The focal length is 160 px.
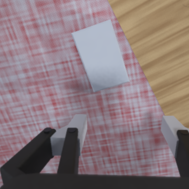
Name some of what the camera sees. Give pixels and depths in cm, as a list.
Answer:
- block (100, 56): 11.8 cm

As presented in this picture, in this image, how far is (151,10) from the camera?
12.4 cm

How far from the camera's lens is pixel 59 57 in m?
0.151

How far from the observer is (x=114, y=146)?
0.188 metres

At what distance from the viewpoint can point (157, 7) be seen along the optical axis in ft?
0.403
